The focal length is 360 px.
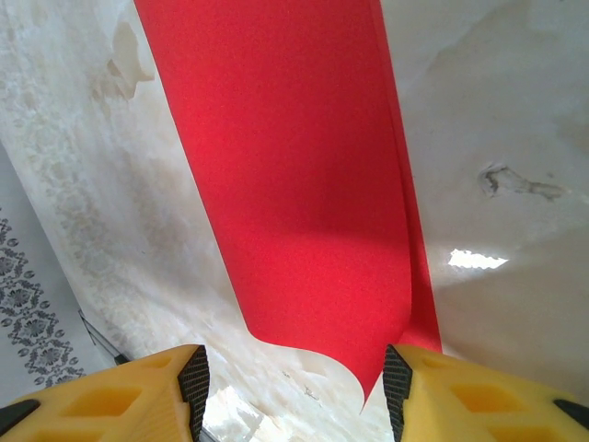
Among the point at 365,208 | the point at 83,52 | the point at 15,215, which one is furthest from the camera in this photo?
the point at 15,215

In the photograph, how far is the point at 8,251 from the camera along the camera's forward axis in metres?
0.580

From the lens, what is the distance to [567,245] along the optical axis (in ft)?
0.219

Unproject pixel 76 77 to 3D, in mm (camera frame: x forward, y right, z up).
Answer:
(212, -129, 87)

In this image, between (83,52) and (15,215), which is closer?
(83,52)

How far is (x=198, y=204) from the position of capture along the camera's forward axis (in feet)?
0.540

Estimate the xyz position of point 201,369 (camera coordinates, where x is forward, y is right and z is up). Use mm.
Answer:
(90, -23, -36)

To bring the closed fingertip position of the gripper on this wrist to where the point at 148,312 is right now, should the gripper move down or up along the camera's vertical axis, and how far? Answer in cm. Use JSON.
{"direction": "down", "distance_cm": 3.9}

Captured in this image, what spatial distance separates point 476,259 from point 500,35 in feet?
0.147

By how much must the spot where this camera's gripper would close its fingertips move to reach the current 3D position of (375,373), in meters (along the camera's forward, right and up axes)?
(0.027, 0.027, -0.014)

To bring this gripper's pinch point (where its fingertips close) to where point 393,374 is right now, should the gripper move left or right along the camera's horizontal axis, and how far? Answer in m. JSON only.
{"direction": "right", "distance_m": 0.023}

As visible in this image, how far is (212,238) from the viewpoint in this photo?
6.61 inches

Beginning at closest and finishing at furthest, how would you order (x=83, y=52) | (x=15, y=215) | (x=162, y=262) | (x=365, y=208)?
(x=365, y=208), (x=83, y=52), (x=162, y=262), (x=15, y=215)

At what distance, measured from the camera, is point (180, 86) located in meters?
0.136

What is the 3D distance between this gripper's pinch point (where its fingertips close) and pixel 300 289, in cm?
4.0

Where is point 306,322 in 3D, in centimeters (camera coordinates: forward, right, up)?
(13.7, 0.5, -3.7)

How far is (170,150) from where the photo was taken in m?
0.163

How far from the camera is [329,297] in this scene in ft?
0.399

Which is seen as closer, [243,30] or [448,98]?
[448,98]

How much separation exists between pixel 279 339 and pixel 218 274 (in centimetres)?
4.4

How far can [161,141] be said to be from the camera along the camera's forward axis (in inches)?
6.54

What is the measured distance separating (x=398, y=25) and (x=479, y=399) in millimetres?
77

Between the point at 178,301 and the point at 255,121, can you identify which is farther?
the point at 178,301

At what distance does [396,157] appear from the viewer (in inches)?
3.34

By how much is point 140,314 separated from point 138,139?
0.652 feet

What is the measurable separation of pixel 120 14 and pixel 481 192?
0.156 meters

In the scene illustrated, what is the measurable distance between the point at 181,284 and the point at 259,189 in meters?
0.120
